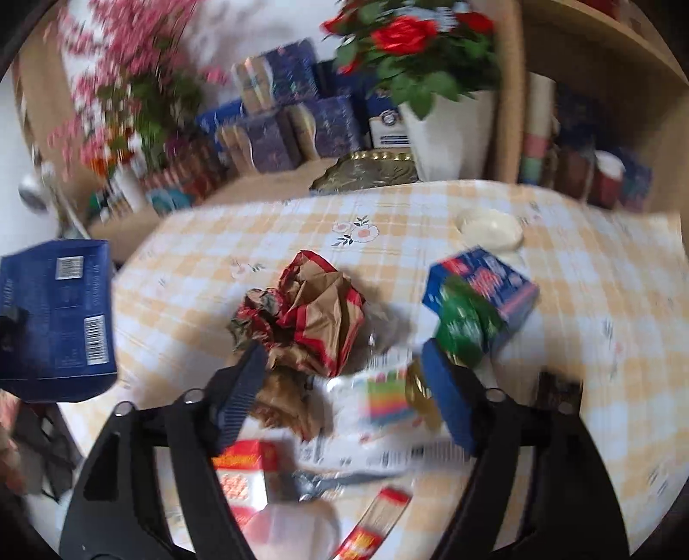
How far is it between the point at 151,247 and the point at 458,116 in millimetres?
647

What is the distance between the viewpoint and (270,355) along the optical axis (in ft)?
0.610

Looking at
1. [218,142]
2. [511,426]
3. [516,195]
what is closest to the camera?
[511,426]

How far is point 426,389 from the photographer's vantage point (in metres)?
0.150

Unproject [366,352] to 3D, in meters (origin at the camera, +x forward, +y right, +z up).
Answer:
(0.214, 0.018, -0.063)

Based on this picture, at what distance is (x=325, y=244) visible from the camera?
353 millimetres

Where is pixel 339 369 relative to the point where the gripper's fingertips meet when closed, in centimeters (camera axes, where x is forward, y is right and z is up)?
(6.0, -0.5, -3.3)

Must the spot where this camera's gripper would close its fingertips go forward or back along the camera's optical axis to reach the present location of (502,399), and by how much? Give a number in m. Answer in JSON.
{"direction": "back", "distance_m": 0.063}

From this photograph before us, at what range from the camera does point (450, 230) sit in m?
0.326

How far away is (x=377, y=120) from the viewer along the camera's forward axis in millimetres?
577

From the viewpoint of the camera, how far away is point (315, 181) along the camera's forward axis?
54.0cm

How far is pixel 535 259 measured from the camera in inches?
10.38

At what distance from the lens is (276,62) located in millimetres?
448

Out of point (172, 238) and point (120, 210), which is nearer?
point (172, 238)

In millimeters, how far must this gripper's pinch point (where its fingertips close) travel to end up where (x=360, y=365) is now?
84

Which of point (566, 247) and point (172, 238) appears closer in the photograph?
point (566, 247)

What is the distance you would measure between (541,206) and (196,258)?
1.879 feet

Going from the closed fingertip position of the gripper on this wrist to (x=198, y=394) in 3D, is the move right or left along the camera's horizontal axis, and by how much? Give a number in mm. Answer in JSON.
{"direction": "left", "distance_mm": 47}

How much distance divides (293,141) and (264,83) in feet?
0.583

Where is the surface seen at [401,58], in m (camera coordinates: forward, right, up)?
(0.257, 0.074, 0.287)

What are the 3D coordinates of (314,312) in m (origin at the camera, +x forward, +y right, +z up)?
(0.198, -0.023, -0.027)

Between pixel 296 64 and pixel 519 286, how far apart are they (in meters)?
0.608

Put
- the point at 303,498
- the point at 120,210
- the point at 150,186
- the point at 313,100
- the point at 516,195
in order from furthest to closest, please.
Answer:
the point at 120,210
the point at 150,186
the point at 313,100
the point at 516,195
the point at 303,498

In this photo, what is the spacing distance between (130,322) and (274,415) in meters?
0.342

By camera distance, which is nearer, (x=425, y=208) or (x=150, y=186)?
(x=425, y=208)

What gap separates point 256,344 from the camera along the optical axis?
98 mm

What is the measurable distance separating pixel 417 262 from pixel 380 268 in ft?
0.146
